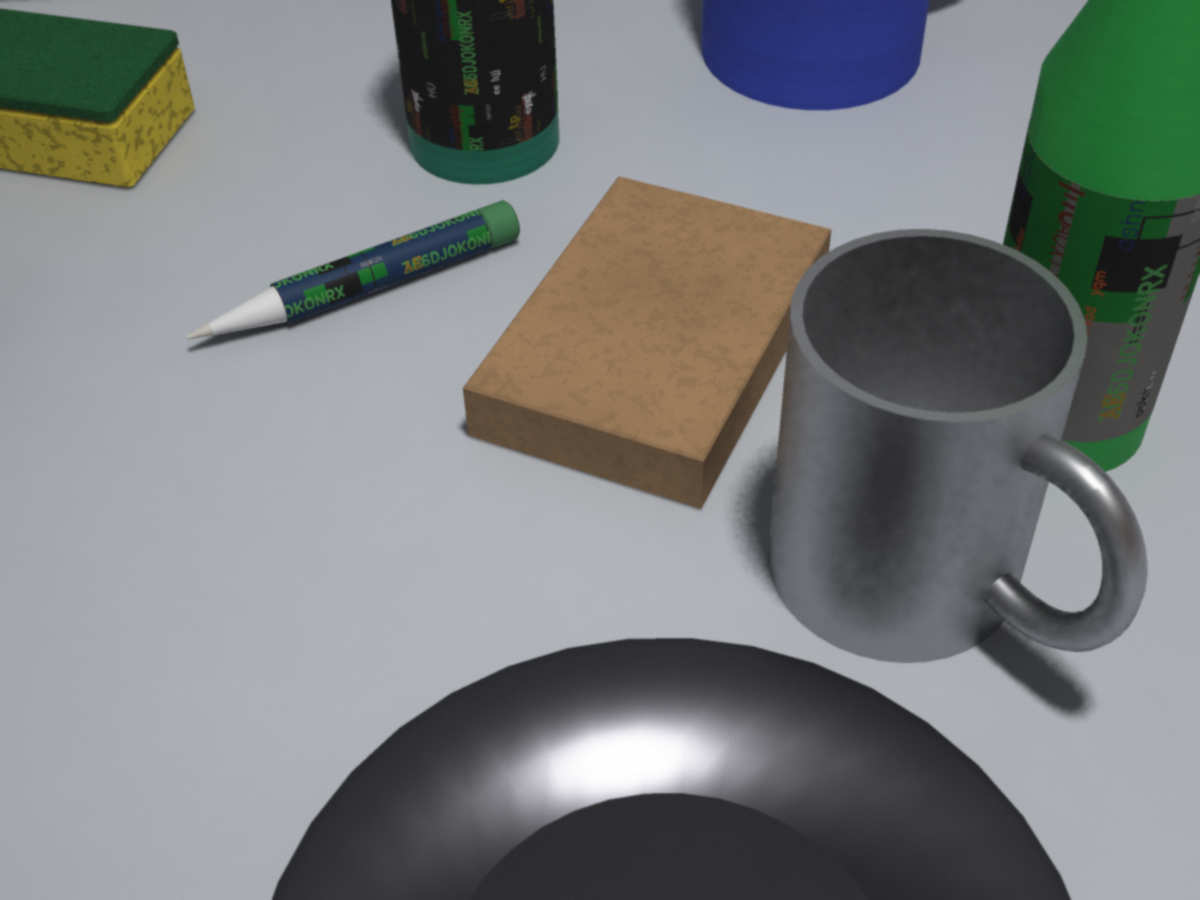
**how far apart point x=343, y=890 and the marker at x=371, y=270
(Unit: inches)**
Around 8.9 inches.

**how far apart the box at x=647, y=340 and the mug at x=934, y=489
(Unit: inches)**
Around 5.3 inches.

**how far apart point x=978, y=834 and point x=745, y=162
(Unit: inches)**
Around 11.5 inches.

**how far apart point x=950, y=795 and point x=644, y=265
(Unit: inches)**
Around 8.0 inches.

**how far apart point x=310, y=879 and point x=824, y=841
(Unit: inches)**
Around 4.8 inches.

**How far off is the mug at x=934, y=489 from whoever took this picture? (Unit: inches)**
Around 14.1 inches.

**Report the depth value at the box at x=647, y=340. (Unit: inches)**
Around 18.4 inches.

